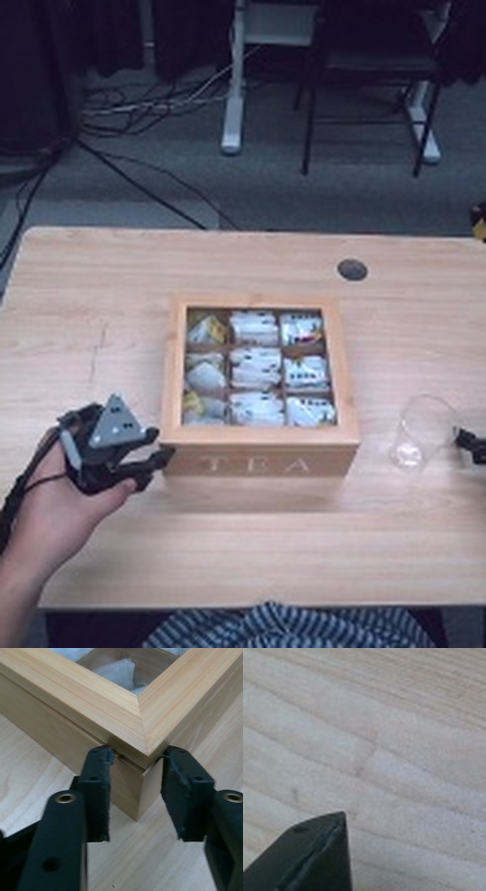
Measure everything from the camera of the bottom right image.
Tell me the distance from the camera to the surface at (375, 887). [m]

About 0.107 meters.

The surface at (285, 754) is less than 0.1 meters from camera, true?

No.

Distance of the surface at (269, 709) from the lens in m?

About 0.145 meters.

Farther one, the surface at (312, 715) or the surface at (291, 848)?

The surface at (312, 715).

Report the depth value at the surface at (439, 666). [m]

About 0.142 meters.

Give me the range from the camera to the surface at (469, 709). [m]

About 0.131 meters.

